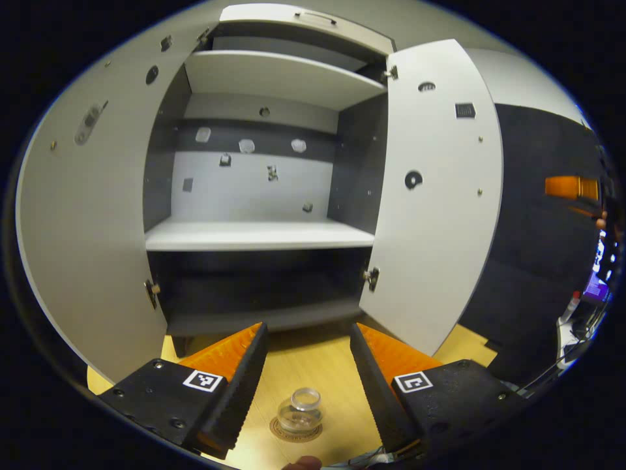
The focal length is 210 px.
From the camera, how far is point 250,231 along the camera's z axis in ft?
1.274

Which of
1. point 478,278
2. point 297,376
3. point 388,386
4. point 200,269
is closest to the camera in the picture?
point 388,386

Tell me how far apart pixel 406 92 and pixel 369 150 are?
0.196 m

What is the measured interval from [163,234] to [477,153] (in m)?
0.529

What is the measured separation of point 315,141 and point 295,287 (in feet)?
1.577

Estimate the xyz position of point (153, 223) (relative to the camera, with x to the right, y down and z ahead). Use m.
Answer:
(-0.325, -0.028, 0.334)

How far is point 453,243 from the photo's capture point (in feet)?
0.851

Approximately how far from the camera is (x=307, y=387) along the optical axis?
0.309 m

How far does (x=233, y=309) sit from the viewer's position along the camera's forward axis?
0.385 m

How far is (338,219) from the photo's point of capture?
590mm

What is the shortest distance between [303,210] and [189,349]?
54.1cm

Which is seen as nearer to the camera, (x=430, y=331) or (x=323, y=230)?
(x=430, y=331)

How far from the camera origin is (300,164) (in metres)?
0.580

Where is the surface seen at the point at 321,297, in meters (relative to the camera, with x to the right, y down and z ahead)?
(0.019, 0.166, 0.469)

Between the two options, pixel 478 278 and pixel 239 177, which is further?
pixel 239 177

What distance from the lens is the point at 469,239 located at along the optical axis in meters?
0.234

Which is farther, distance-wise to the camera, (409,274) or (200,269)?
(200,269)

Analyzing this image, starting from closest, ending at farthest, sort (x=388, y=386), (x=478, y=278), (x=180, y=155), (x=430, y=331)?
(x=388, y=386)
(x=478, y=278)
(x=430, y=331)
(x=180, y=155)

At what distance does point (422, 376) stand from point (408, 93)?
19.96 inches

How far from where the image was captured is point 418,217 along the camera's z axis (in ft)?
1.060

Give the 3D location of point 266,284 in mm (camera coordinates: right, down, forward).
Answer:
(-118, 143, 504)

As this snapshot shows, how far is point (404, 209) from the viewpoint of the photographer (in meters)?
0.351

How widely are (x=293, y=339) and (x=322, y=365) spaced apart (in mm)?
112
